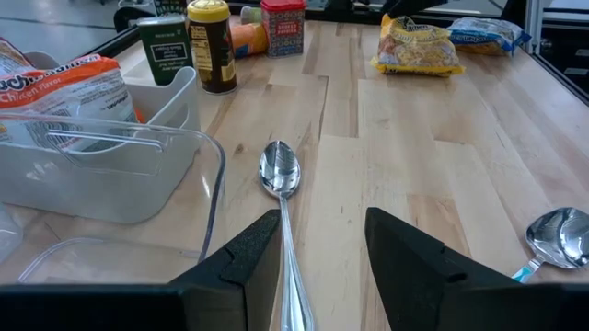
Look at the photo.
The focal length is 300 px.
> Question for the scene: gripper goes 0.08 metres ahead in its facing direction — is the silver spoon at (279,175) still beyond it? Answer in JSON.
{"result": true}
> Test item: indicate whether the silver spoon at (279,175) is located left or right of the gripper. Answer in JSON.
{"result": "left"}
